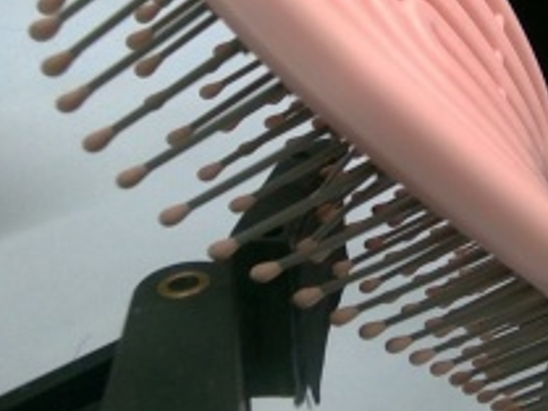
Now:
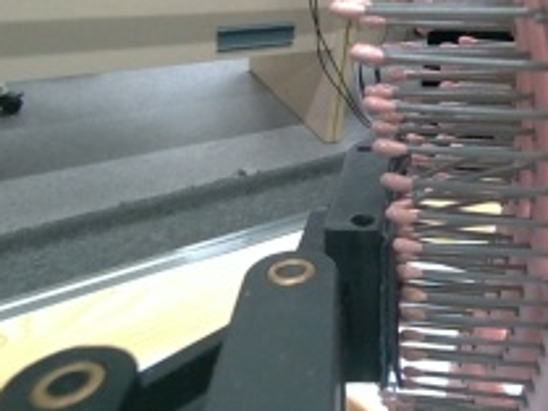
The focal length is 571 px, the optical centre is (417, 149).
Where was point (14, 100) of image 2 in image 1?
out of view
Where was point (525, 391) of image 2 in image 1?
moved
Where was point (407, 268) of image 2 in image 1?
moved
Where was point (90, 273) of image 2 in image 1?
out of view
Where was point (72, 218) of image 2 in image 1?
out of view
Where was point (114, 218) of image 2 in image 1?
out of view
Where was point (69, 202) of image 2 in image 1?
out of view
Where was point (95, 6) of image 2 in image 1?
out of view
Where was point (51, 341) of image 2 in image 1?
out of view
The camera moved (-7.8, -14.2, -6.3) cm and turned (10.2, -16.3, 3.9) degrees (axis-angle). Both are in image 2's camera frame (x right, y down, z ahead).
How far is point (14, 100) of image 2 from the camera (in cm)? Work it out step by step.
Match in image 1: out of view, so can't triangulate
Estimated depth ~ 161.5 cm
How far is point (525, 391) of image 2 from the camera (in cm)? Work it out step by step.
Match in image 1: it moved, so can't triangulate
Estimated depth ~ 8.7 cm
